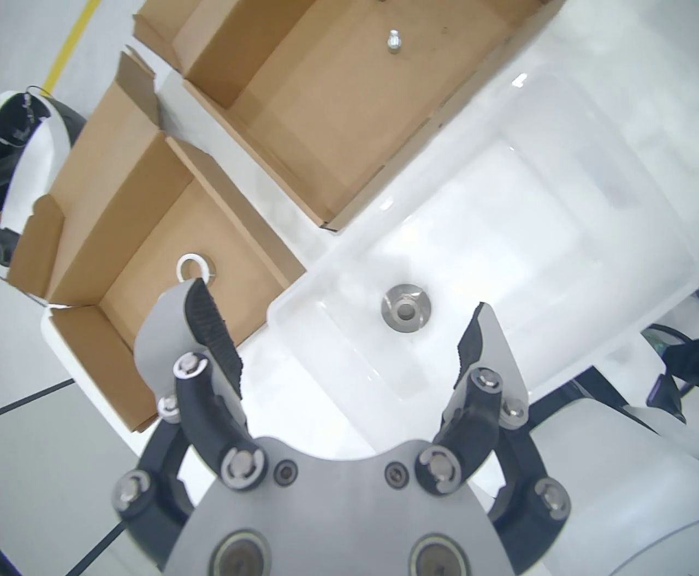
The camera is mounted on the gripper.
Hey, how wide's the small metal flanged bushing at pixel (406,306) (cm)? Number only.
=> 5.4
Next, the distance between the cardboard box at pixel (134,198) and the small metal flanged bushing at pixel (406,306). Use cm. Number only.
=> 35.1
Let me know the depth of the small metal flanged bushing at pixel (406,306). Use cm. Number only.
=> 28.2
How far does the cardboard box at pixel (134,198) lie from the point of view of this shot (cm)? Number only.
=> 30.9
